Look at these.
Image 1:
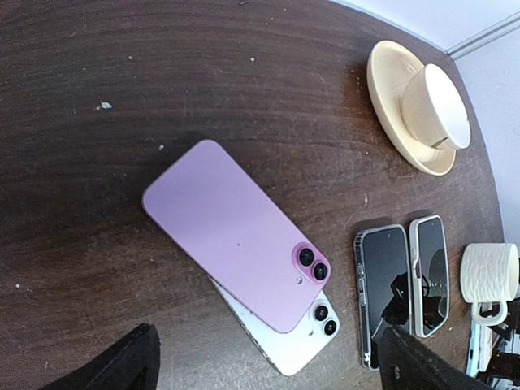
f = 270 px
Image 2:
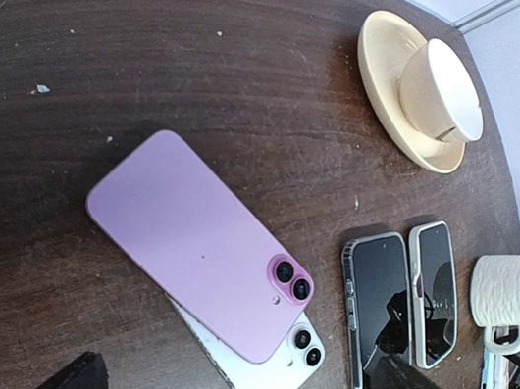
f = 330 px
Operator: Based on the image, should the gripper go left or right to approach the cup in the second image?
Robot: right
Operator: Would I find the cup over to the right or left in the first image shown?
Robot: right
